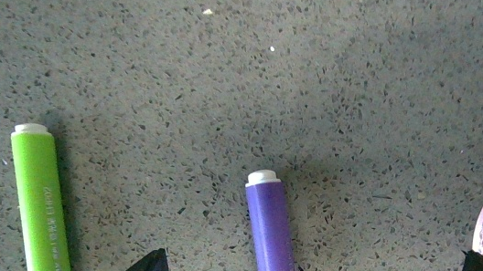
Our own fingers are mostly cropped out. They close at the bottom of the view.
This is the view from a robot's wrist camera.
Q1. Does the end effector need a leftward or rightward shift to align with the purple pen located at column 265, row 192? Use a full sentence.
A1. In the photo, the purple pen is found to the left of the gripper.

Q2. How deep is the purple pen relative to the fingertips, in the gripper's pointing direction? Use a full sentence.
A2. Along the gripper's pointing direction, the purple pen lies ahead of the fingertips by 0.054 meters.

